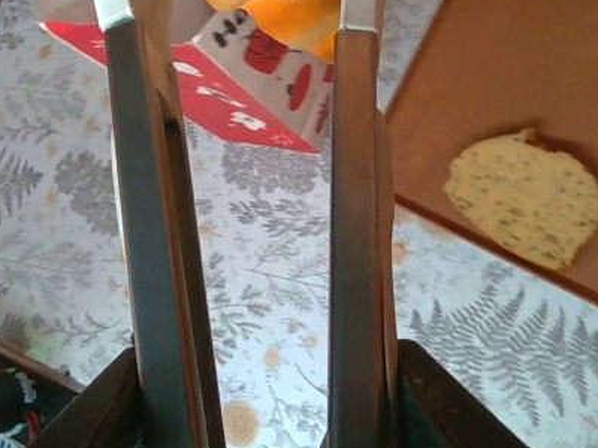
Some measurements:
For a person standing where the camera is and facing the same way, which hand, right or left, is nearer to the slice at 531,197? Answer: Right
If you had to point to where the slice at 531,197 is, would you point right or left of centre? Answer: Right
